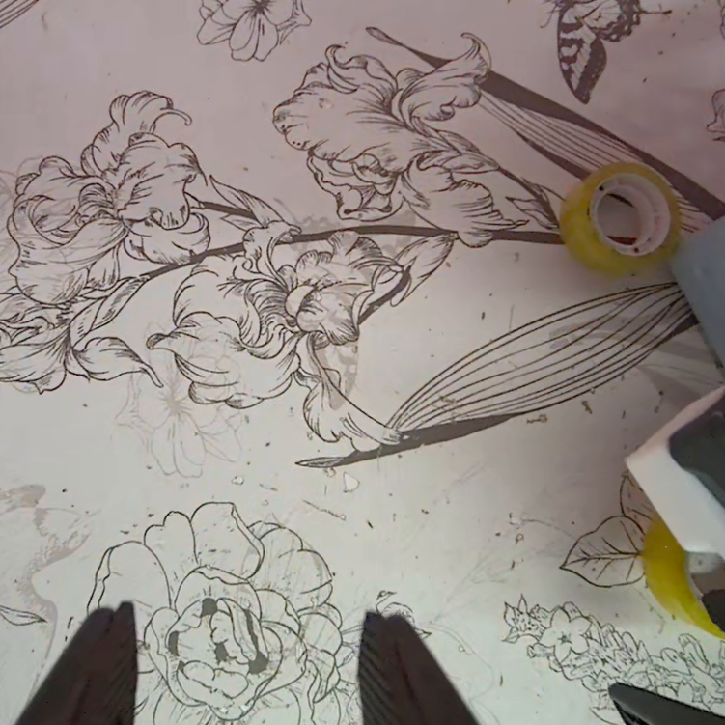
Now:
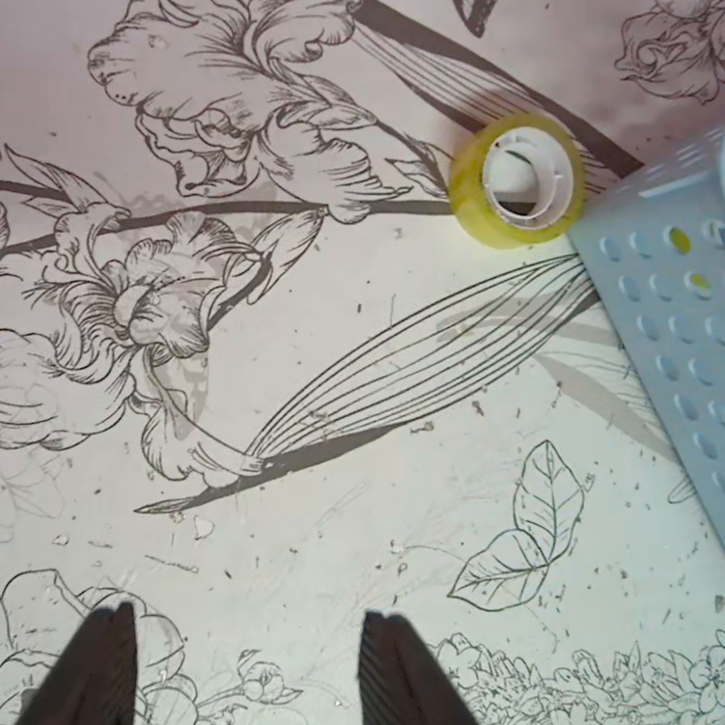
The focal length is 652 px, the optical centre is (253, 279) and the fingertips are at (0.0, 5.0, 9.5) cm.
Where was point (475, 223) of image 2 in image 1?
[583, 250]
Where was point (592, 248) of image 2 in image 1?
[688, 277]
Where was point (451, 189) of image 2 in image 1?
[562, 223]
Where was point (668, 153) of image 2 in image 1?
out of view
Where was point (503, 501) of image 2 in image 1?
[610, 490]
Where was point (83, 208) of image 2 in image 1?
[265, 224]
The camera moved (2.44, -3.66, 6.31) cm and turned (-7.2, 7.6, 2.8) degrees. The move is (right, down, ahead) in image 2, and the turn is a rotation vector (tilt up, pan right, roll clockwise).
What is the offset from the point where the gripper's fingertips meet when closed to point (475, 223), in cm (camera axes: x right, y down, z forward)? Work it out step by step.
Match in image 1: (583, 250)
Lens distortion: small
Without the rotation = (583, 250) rotated by (7.2, -7.6, -2.8) degrees = (481, 157)
Parallax in y = 157 − 223 = -66 px
Pixels from centre = 157 − 279 = -122 px
Depth = (focal length × move down − pixels from centre × move ahead) / parallax = (652 × (-3.66) − (-122) × 6.31) / (-66) = (-2386.32 − (-769.82)) / (-66) = -1616.5 / (-66) = 24.5 cm
Right of the camera = (x − centre x) × depth / focal length = (475 − 253) × 24.5 / 652 = 8.3 cm
Down from the camera = (y − centre y) × depth / focal length = (223 − 279) × 24.5 / 652 = -2.1 cm
Offset = (right, down, depth) − fingertips = (8.3, -2.1, 24.5) − (0.0, 5.0, 9.5) = (8.3, -7.1, 15.0) cm
Between the fingers? no
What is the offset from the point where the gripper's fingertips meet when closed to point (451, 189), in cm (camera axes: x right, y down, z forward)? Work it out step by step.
Match in image 1: (562, 223)
Lens distortion: small
Without the rotation = (562, 223) rotated by (7.2, -7.6, -2.8) degrees = (462, 132)
Parallax in y = 132 − 189 = -57 px
Pixels from centre = 132 − 279 = -147 px
Depth = (focal length × move down − pixels from centre × move ahead) / parallax = (652 × (-3.66) − (-147) × 6.31) / (-57) = (-2386.32 − (-927.57)) / (-57) = -1458.75 / (-57) = 25.6 cm
Right of the camera ≈ 7.8 cm
Down from the camera ≈ -3.3 cm
Offset = (right, down, depth) − fingertips = (7.8, -3.3, 25.6) − (0.0, 5.0, 9.5) = (7.8, -8.3, 16.1) cm
Between the fingers? no
